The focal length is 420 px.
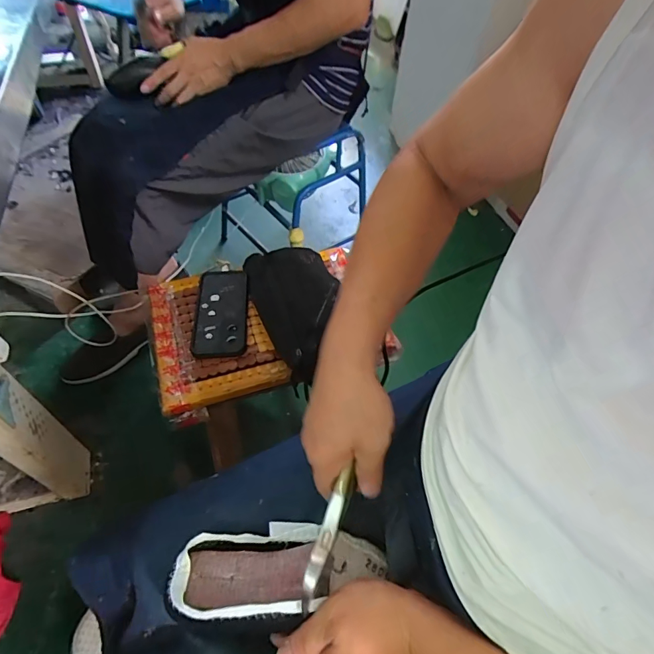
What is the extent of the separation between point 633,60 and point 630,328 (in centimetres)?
12.4

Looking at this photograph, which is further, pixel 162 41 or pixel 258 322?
pixel 162 41

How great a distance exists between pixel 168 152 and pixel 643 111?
867mm

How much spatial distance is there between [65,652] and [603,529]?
3.186ft

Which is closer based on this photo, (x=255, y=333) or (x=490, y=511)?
(x=490, y=511)

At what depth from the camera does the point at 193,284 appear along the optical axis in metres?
0.715

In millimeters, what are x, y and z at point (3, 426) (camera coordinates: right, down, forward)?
(-494, 153, 641)

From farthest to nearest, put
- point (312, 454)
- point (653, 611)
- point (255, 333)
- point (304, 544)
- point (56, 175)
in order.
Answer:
1. point (56, 175)
2. point (255, 333)
3. point (304, 544)
4. point (312, 454)
5. point (653, 611)

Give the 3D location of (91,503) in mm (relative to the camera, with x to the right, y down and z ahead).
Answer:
(-531, 397, 944)

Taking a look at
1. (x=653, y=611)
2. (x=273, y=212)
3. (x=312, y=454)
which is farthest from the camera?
(x=273, y=212)

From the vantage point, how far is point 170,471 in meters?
1.029

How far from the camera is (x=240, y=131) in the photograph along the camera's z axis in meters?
0.874

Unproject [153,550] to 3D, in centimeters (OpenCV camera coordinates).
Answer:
(-16.9, 21.8, 40.8)

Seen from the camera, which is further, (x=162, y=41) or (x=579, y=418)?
(x=162, y=41)

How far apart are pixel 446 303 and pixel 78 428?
0.884 meters

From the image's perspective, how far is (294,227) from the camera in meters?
1.159

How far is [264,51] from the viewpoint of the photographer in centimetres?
85.9

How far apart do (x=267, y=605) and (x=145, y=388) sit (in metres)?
0.919

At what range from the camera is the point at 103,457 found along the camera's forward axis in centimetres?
98.9

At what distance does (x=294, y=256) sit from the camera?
726 mm

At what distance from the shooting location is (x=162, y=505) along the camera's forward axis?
469 mm

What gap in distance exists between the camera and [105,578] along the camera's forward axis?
428 mm

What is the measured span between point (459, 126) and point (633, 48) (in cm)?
15.0
